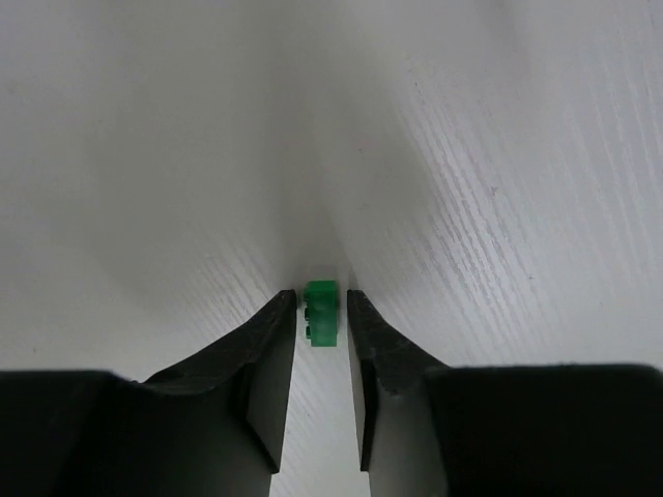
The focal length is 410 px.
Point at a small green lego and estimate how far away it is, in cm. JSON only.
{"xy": [321, 313], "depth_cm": 14.5}
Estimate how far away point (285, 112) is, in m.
0.13
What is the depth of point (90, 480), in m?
0.03
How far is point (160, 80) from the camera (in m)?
0.12
